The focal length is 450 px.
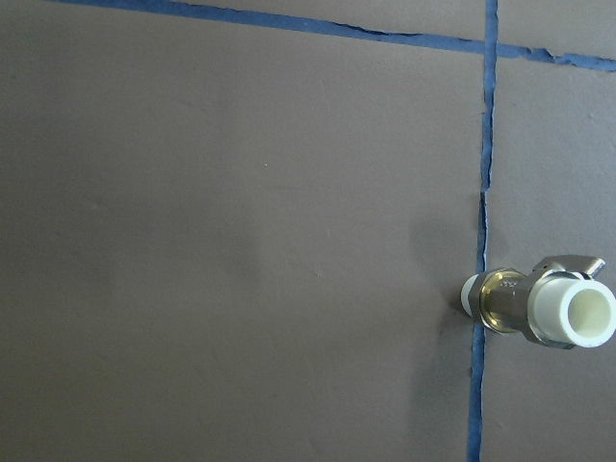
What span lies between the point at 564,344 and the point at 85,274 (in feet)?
0.905

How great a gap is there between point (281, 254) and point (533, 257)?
179mm

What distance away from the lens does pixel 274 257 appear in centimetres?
29.6

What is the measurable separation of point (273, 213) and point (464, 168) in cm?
13.8

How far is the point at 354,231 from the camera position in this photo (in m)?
0.304

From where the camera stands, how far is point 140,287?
0.285 metres

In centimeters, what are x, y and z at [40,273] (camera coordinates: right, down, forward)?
(-16.7, 2.5, 27.8)

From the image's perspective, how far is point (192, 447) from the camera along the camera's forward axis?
0.925 feet

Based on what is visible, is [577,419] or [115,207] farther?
[577,419]

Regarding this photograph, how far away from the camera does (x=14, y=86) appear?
28.4 centimetres

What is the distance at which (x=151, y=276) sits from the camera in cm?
28.6

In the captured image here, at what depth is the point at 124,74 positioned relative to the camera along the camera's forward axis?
293mm

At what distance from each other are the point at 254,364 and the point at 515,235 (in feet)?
0.662

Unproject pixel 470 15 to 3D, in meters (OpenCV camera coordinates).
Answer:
(0.117, -0.158, 0.325)

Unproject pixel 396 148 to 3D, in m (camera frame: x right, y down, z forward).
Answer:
(0.061, -0.059, 0.311)

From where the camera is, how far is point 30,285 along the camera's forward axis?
0.909ft

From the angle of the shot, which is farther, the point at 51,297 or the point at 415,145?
the point at 415,145

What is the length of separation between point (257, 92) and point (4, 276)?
0.649 ft

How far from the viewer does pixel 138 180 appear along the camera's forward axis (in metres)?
0.289

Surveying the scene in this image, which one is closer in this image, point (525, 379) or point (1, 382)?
point (1, 382)

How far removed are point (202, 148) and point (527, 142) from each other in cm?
23.0
